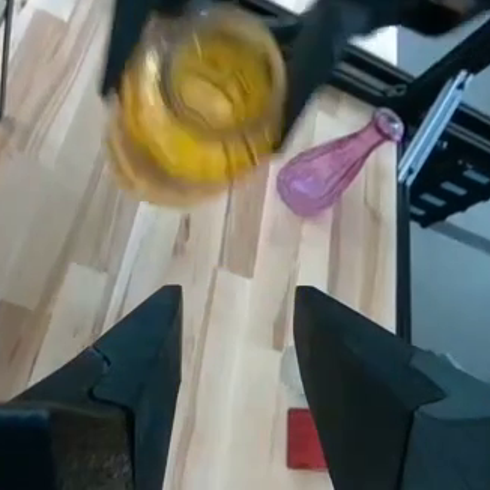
Q: Would carrying the ribbed yellow vase at (194, 130) to the ribbed pink vase at (314, 176) move it farther from the camera or closer to the camera?
A: farther
Q: Taking the ribbed pink vase at (314, 176) as the fixed target, in which direction, right or left, must the ribbed yellow vase at (194, 130) travel within the frame?
A: right
Q: Should the gripper go up or down in the frame to approach the ribbed yellow vase at (194, 130)?
A: up
